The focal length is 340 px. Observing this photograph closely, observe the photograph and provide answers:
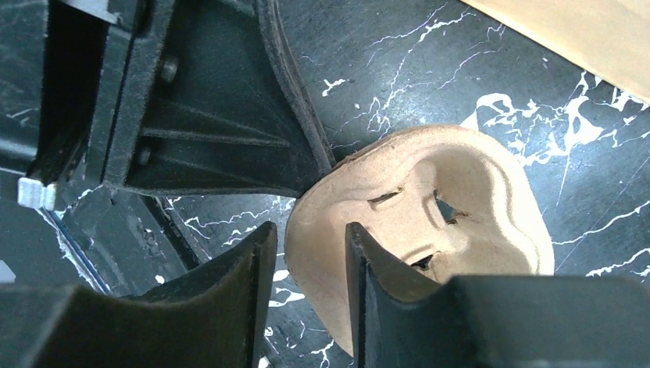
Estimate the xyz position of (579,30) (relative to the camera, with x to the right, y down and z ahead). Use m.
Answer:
(0.132, -0.079, 0.174)

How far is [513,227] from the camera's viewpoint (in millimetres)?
140

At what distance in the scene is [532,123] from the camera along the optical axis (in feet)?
0.66

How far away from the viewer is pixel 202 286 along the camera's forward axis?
0.08 meters

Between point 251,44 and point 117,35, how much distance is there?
1.27 inches

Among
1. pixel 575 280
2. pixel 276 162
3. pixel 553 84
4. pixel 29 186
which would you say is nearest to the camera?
pixel 575 280

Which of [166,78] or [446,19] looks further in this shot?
[446,19]

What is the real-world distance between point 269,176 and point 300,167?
1.2 cm

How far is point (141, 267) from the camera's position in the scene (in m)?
0.24

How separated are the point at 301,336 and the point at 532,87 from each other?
216 millimetres

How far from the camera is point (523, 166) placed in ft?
0.67

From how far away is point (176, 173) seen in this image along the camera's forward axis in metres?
0.11

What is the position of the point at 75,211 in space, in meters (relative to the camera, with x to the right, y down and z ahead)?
(-0.175, 0.019, 0.235)

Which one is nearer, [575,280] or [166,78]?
[575,280]

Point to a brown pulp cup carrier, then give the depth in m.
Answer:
(433,209), 0.179 m

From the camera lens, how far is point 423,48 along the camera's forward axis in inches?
7.91

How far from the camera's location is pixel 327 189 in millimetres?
133

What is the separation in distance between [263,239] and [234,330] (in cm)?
4.5
